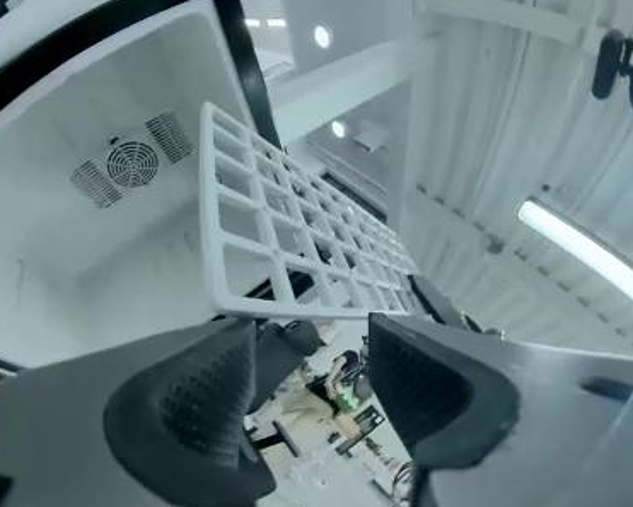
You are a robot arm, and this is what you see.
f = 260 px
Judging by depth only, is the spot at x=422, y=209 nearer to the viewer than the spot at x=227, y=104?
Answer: No.
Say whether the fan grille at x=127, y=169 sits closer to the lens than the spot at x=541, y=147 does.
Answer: Yes.
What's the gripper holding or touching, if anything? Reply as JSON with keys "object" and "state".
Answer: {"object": "white grid rack", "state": "appears to be held between the fingertips"}
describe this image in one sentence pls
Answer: A wrist camera view of a gripper's two dark-padded fingers in front of a white grid rack, with an open white compartment with a round vent on the left, and a ceiling light and a person in a cluttered workspace in the background.
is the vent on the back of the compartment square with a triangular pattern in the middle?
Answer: No, the middle vent is round.
